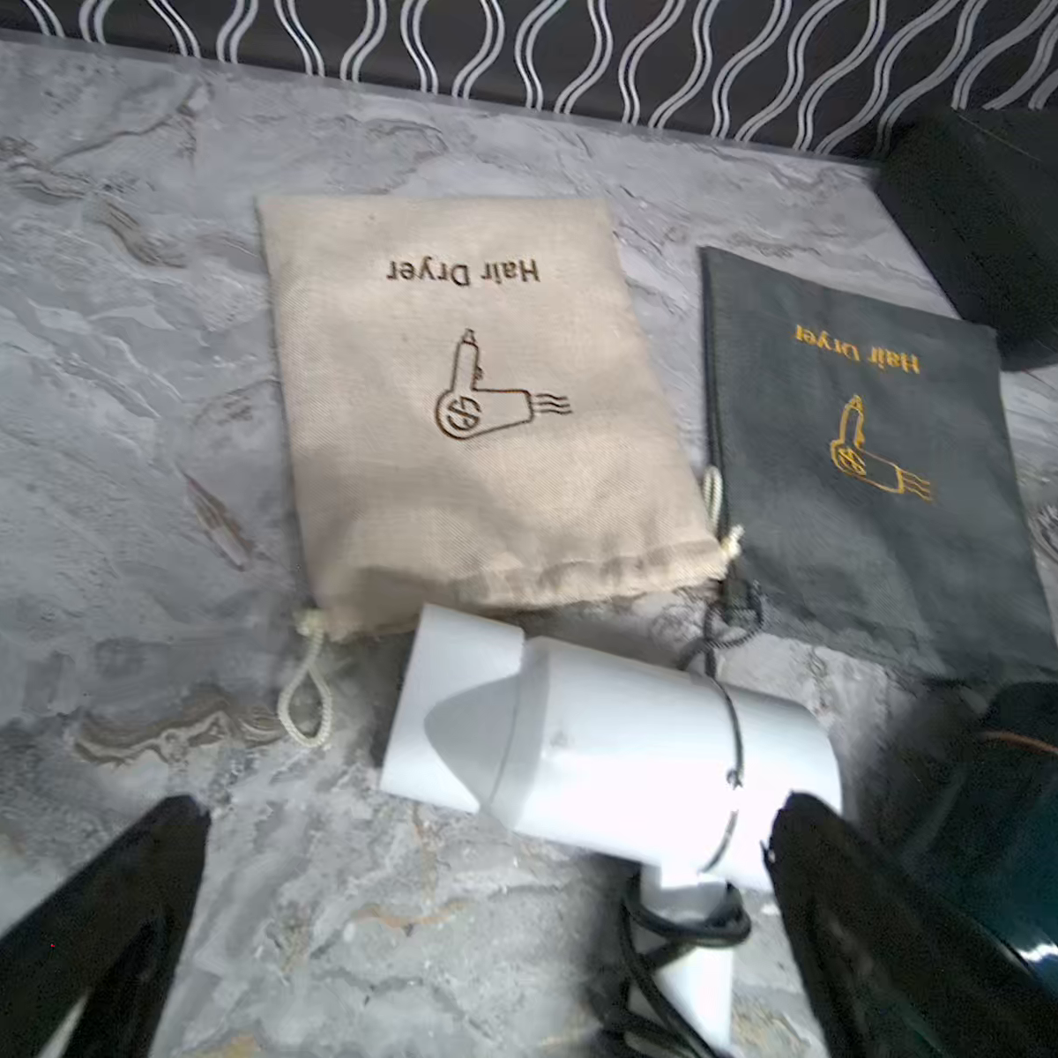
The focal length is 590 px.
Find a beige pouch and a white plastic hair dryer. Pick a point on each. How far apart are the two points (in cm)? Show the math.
Beige pouch: at (491, 468), depth ≈ 30.3 cm
White plastic hair dryer: at (638, 762), depth ≈ 19.9 cm
Gap in the image plane ≈ 11.0 cm
Depth gap = 30.3 − 19.9 = 10.4 cm
Distance = √(gap in the image plane² + depth gap²) = √(11.0² + 10.4²) = 15.1 cm
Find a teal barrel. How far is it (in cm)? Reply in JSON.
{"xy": [1038, 839], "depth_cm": 22.5}
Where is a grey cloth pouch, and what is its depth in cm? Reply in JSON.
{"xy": [861, 446], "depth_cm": 37.1}
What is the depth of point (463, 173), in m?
0.397
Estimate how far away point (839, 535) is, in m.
0.338
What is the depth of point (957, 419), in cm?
39.9
